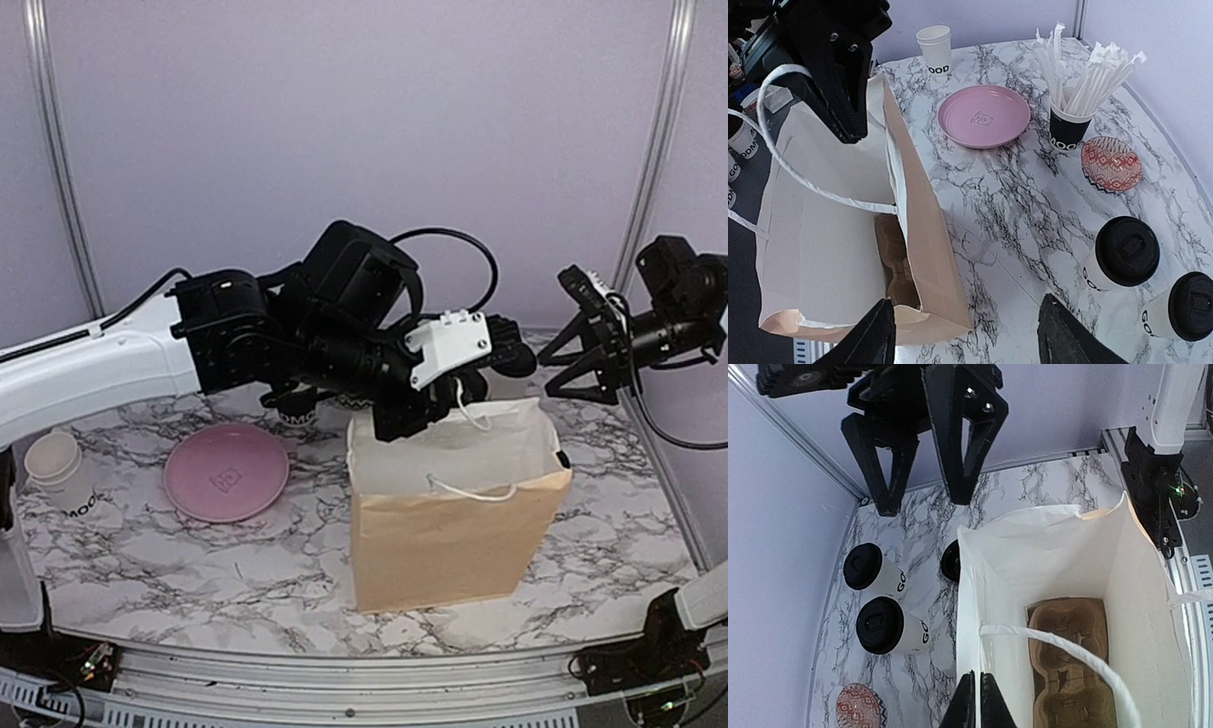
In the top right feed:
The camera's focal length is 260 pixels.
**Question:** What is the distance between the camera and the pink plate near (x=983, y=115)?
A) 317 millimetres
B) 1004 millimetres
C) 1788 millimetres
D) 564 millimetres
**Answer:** D) 564 millimetres

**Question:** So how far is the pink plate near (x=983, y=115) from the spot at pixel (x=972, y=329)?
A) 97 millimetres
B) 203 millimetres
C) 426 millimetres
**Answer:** C) 426 millimetres

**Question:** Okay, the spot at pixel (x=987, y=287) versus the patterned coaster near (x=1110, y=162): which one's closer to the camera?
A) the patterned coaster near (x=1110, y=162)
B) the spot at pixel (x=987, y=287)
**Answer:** B) the spot at pixel (x=987, y=287)

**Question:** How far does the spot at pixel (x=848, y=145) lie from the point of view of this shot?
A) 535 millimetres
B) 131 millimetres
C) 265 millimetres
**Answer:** C) 265 millimetres

